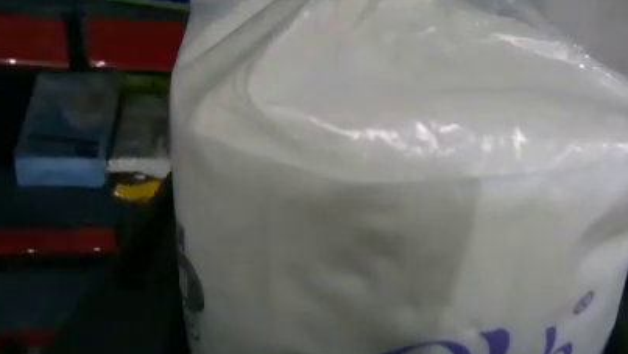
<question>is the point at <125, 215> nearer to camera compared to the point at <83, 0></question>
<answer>No</answer>
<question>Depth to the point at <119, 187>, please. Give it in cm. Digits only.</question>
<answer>76.6</answer>
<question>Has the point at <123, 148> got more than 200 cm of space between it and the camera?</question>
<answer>No</answer>
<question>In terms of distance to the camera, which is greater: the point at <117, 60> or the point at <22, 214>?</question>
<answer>point at <22, 214></answer>
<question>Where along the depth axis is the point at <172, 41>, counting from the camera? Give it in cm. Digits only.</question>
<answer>40.2</answer>
